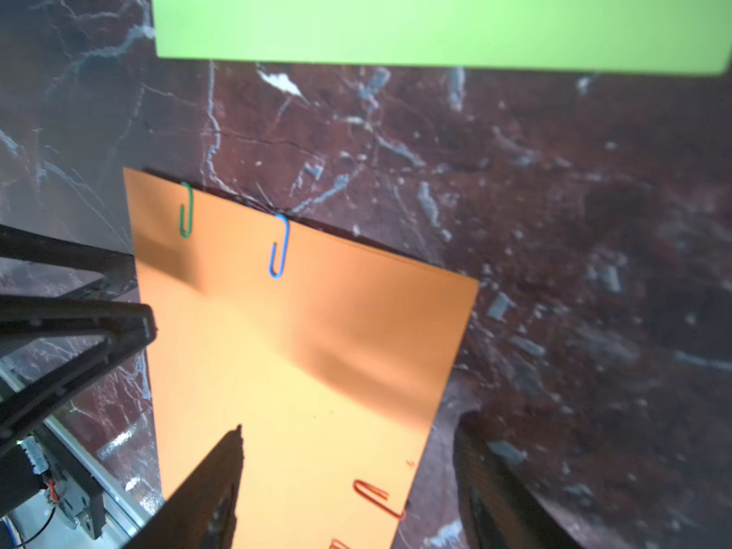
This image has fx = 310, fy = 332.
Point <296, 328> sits 4.5 in from the camera.
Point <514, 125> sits 2.8 in from the camera.
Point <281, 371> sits 4.8 in from the camera.
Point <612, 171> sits 2.6 in from the camera.
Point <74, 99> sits 5.3 in from the camera.
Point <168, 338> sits 6.0 in from the camera.
